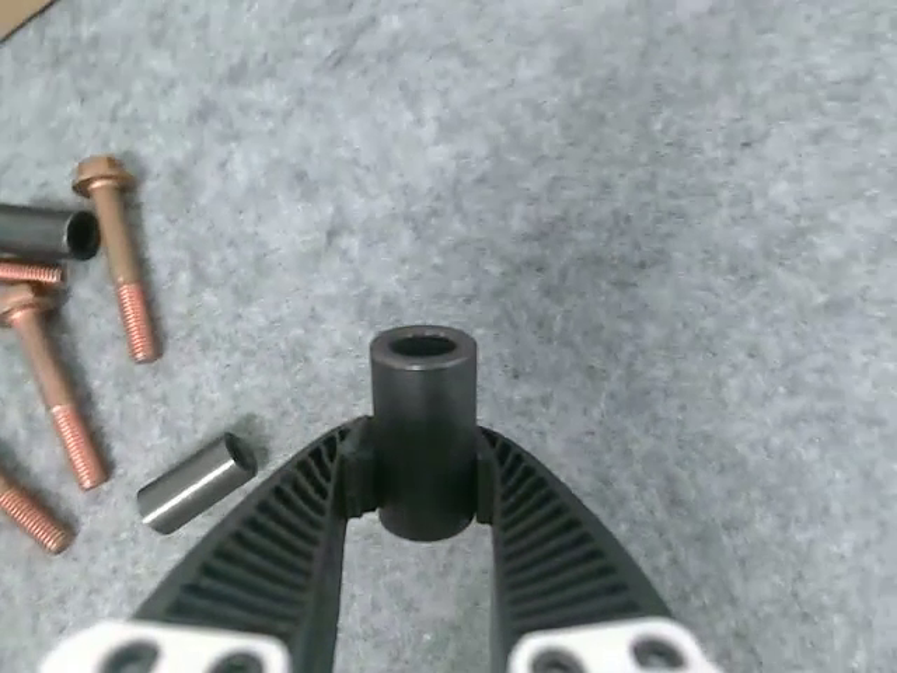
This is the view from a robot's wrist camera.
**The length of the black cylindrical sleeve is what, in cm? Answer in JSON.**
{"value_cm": 4.2}

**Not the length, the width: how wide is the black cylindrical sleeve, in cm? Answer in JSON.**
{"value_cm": 1.9}

